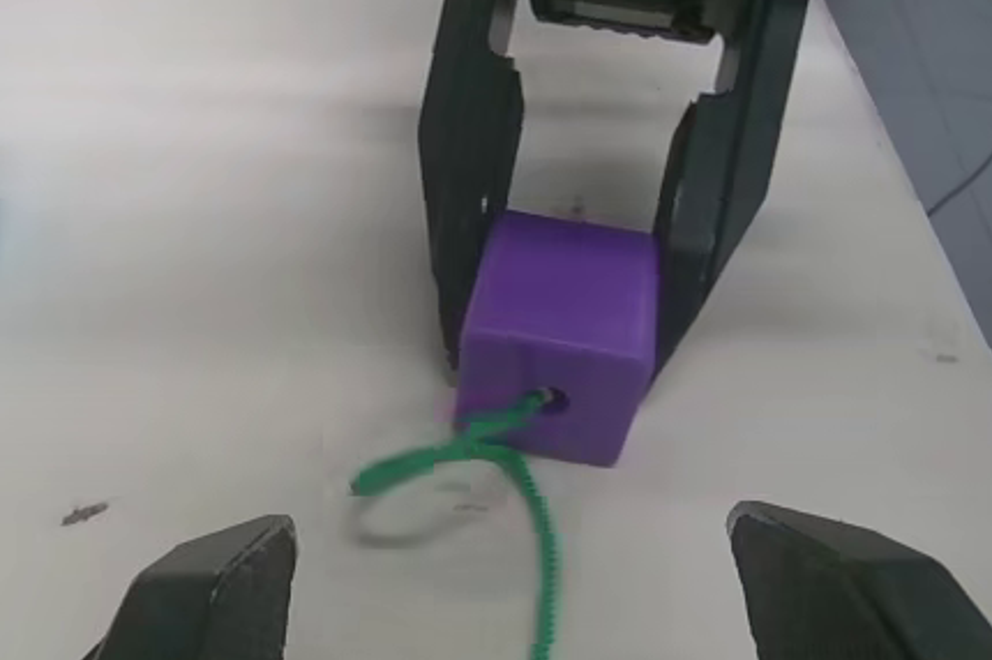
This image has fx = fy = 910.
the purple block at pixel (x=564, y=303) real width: 2.9 centimetres.
